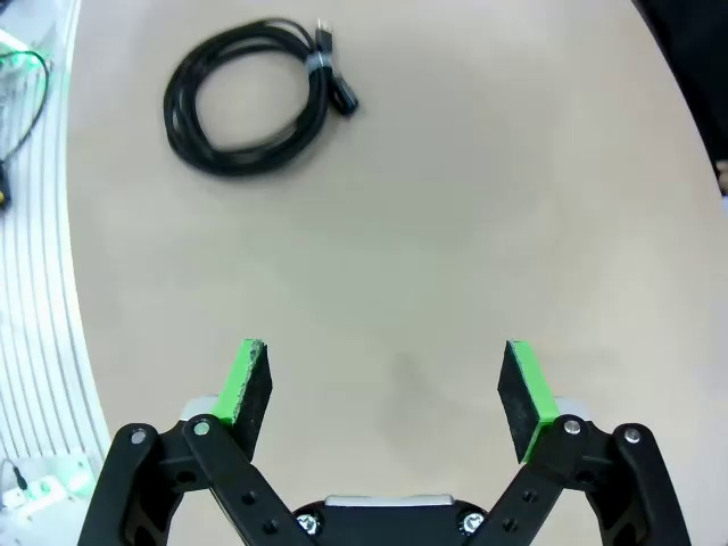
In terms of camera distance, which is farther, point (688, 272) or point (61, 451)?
point (61, 451)

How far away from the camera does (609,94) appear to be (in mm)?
295

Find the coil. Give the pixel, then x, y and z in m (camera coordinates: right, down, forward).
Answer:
[250,98], at (-0.089, -0.145, 0.291)

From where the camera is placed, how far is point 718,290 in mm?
283

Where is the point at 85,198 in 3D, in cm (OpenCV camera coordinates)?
(-23.4, -7.2, 28.4)

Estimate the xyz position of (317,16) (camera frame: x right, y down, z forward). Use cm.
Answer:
(-4.0, -22.7, 29.7)

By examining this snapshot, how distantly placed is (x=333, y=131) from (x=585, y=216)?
8.00 inches

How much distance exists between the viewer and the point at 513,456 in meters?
0.271

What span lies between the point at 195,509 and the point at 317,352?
6.33 inches

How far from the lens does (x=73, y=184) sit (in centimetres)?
28.5

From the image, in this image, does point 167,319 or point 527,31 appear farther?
point 527,31

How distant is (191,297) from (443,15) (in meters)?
0.309

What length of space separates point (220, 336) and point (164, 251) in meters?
0.077

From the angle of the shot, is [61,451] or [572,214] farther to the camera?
[61,451]

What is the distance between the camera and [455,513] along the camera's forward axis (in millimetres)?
75

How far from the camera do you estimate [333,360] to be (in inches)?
10.88

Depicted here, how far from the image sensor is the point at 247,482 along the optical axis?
0.259ft

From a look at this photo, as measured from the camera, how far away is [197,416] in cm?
10.0
